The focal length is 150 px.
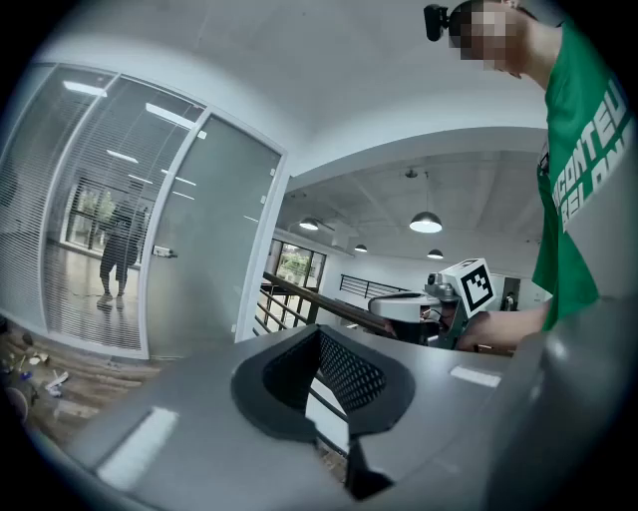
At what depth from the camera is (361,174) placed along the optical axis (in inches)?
124.91

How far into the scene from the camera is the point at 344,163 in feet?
4.070

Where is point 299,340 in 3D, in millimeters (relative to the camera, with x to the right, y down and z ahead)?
(-12, 55, 86)

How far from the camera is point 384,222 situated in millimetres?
5227

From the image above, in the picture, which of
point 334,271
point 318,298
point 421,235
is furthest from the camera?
point 334,271

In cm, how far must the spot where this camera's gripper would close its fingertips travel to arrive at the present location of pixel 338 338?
2.2

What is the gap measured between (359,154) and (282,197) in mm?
907

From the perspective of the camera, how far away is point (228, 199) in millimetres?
1230

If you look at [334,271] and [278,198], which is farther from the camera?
[334,271]

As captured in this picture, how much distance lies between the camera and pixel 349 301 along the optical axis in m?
7.258

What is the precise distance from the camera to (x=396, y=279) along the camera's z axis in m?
6.120

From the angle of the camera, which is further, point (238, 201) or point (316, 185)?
point (316, 185)

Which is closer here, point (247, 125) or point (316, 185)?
point (247, 125)

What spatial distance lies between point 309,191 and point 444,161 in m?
3.451

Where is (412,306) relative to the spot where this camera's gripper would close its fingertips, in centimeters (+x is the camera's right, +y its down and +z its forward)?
(12.6, 2.5, 8.0)

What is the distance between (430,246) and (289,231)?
5434mm

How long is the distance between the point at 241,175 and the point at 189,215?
1.999 ft

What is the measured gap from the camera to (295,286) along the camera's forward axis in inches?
50.08

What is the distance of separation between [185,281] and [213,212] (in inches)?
26.10

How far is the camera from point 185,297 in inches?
40.78

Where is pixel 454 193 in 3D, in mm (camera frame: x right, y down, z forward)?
(3160, -1403, 2682)

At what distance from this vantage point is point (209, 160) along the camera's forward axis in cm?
104.2

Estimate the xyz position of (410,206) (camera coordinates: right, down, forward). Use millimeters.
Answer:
(2600, -1340, 3816)

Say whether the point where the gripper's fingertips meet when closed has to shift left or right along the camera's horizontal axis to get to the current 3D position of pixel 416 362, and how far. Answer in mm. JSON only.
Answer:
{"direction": "right", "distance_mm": 37}

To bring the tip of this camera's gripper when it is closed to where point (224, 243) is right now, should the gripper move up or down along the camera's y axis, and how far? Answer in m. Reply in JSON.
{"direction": "up", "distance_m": 0.145}

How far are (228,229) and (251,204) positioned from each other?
338mm

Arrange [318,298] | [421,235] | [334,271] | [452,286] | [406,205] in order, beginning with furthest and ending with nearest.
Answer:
[334,271] → [421,235] → [406,205] → [318,298] → [452,286]
